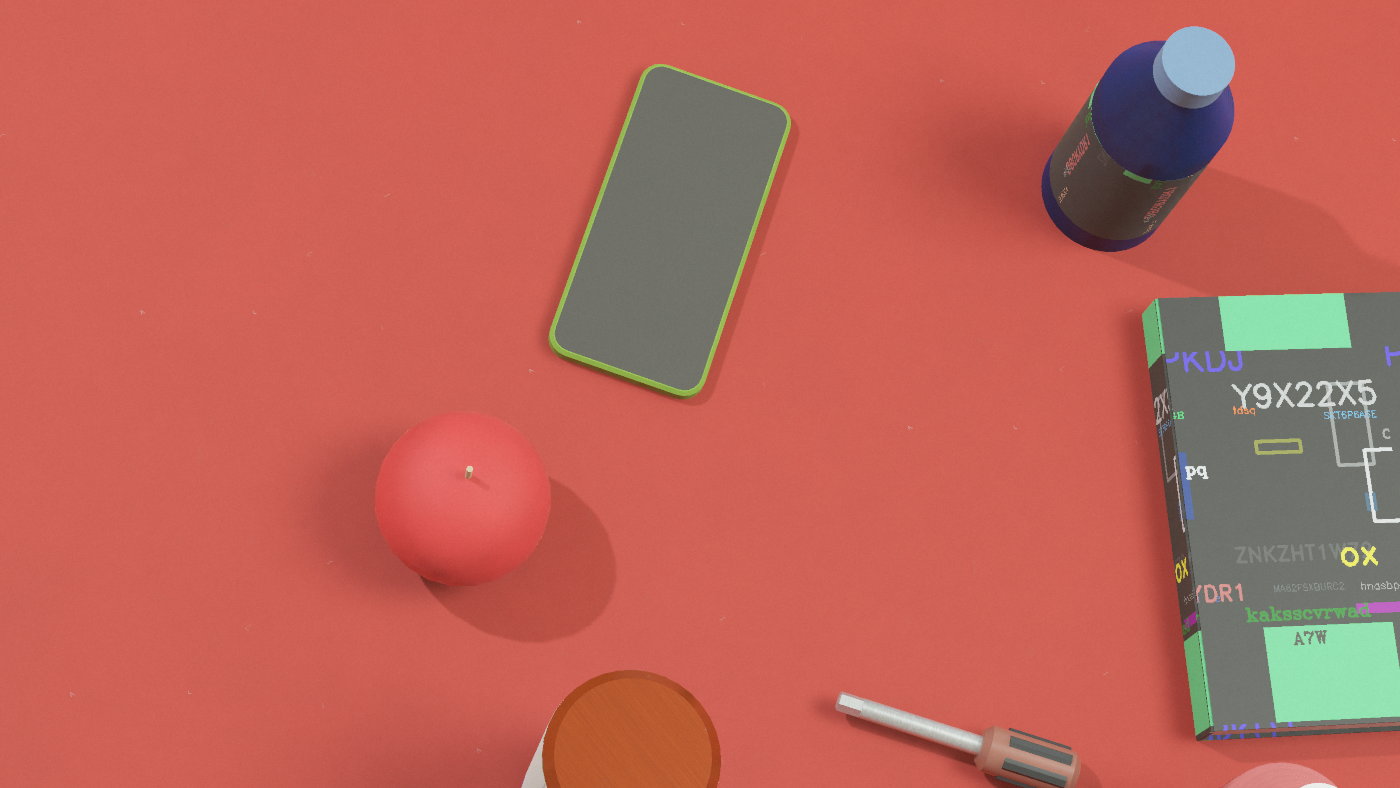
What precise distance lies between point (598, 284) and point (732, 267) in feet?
0.192

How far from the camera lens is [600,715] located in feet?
3.498

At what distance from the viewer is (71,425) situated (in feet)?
3.928

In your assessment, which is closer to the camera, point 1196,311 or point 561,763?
point 561,763

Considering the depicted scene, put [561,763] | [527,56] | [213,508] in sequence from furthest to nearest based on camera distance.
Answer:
[527,56]
[213,508]
[561,763]

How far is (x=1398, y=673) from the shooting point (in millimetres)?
1221

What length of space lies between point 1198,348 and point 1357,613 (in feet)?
0.429

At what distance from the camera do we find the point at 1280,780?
1116 mm

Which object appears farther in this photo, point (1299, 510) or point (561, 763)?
point (1299, 510)

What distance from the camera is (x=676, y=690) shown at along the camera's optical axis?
3.523 ft

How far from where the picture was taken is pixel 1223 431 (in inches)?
48.97

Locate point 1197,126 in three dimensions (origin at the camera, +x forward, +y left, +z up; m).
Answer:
(1.181, -0.201, 0.108)

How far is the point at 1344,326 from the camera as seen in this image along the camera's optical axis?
1.267 metres

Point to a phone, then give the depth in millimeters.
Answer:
[670,232], 1251 millimeters

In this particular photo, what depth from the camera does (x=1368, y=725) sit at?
4.034ft

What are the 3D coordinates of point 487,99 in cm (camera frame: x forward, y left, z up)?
(126.7, 9.2, 12.8)

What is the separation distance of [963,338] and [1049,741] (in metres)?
0.181

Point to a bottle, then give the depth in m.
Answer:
(1141, 140), 1.188 m

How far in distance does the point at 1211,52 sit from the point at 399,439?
1.180 feet
